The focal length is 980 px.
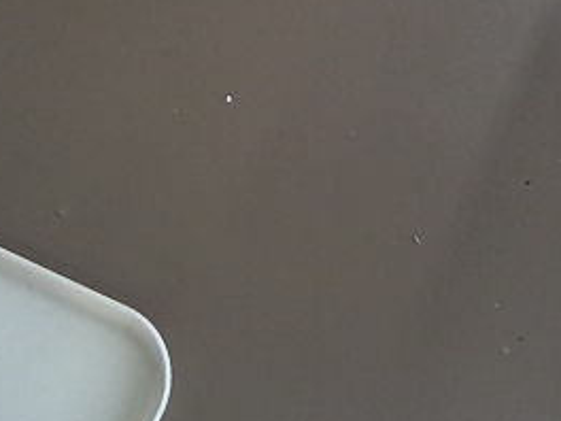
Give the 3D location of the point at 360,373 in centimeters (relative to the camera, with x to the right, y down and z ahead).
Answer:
(3.6, 7.4, 45.0)

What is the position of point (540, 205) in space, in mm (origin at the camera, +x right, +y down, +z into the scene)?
(123, -3, 462)

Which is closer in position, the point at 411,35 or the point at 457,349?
the point at 457,349

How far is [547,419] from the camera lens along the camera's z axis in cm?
44.1

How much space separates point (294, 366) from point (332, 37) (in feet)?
0.533

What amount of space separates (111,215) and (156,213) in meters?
0.021

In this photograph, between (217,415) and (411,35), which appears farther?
(411,35)

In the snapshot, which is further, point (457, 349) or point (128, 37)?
point (128, 37)

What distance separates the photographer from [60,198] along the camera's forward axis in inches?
18.73

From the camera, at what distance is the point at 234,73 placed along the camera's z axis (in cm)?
48.5

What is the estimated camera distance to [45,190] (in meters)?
0.477

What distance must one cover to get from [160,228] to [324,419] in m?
0.117

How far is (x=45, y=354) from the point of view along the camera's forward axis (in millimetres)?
457

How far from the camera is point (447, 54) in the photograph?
481 millimetres

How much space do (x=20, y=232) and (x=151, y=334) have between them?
0.275ft

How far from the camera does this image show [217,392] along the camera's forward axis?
452 mm

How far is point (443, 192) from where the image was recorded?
0.466 meters

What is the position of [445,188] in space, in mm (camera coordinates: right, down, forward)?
(79, -11, 466)

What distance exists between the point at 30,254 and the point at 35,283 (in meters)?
0.016

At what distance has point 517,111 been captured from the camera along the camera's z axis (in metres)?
0.473

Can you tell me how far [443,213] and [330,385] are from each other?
0.096 m
